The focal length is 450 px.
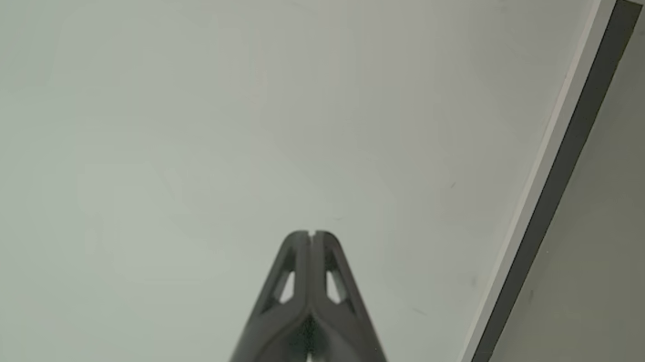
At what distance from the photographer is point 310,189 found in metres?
0.715

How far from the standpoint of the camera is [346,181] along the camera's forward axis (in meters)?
0.713

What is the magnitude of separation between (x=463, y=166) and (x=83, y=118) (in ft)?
1.885

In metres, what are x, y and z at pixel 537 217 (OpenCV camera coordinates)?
(0.364, 0.063, 0.753)

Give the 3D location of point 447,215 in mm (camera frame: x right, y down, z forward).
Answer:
(210, 58, 753)

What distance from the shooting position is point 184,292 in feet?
2.608

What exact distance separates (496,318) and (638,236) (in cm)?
33.3

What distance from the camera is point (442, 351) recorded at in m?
0.900

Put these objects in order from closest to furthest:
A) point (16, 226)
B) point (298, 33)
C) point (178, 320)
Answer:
point (298, 33) < point (16, 226) < point (178, 320)

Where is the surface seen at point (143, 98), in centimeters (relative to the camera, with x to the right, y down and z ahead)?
(-25.4, -11.6, 63.4)

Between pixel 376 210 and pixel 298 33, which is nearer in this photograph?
pixel 298 33

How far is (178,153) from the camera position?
67.4 centimetres

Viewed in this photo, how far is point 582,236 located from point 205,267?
63.1cm

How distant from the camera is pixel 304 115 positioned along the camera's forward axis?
660 mm

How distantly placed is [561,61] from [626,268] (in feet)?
1.011

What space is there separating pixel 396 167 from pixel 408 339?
388 millimetres

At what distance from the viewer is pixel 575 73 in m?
0.652

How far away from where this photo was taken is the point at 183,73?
622 mm

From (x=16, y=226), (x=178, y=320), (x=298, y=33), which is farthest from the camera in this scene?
(x=178, y=320)

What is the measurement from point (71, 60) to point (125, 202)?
0.222 metres

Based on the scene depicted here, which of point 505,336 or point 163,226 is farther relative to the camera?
point 505,336

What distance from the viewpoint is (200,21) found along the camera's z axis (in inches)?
23.41

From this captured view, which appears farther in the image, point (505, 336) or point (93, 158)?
point (505, 336)
